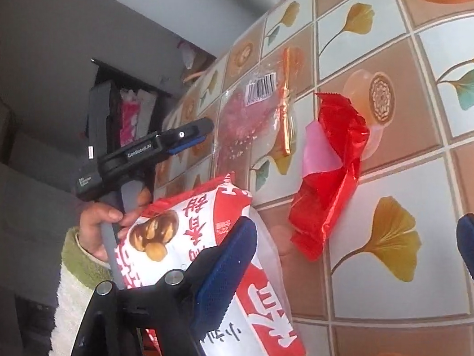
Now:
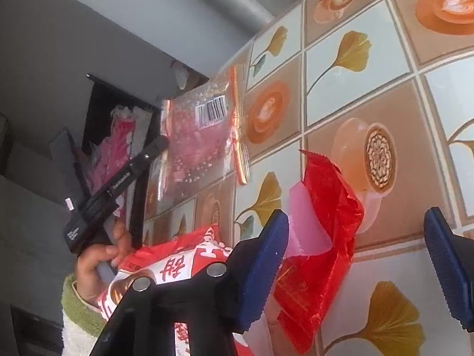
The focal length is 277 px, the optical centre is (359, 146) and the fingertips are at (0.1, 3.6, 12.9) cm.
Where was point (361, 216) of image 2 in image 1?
[366, 139]
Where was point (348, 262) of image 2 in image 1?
[355, 183]
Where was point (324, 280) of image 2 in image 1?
[335, 194]
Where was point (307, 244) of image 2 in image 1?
[320, 166]
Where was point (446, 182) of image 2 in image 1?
[435, 112]
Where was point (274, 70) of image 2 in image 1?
[288, 38]
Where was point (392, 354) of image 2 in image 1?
[392, 263]
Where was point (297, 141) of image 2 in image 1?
[310, 93]
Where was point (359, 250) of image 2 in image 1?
[364, 173]
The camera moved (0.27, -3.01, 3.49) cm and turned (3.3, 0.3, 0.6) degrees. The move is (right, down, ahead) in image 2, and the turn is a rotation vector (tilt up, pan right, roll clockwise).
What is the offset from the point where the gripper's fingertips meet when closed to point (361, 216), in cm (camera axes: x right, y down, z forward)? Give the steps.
Match in image 1: (366, 139)
Lens distortion: small
Without the rotation = (366, 139) rotated by (-3.3, -0.3, -0.6) degrees = (365, 155)
Disparity in y = 155 - 216 = -61 px
Pixels from centre = 155 - 146 = 9 px
Depth = (focal length * move down - pixels from centre * move ahead) / disparity = (277 * (-3.01) - 9 * 3.49) / (-61) = (-833.77 - 31.41) / (-61) = -865.18 / (-61) = 14.2 cm
Right of the camera = (x - centre x) * depth / focal length = (361 - 359) * 14.2 / 277 = 0.1 cm
Down from the camera = (y - centre y) * depth / focal length = (216 - 146) * 14.2 / 277 = 3.6 cm
From the fingertips = (right, down, depth) - fingertips = (0.1, 3.6, 14.2) - (0.1, 3.6, 12.9) = (0.0, 0.0, 1.3) cm
Is that point where the fingertips would close? maybe
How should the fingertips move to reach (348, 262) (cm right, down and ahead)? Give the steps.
Match in image 1: (355, 183)
Lens distortion: too large to triangulate
Depth by eye: about 14.5 cm
Right of the camera: about -0.6 cm
Down from the camera: about 6.4 cm
From the fingertips = (right, down, depth) - fingertips = (-0.6, 6.4, 14.5) - (0.1, 3.6, 12.9) = (-0.7, 2.8, 1.6) cm
Is that point where the fingertips would close? no
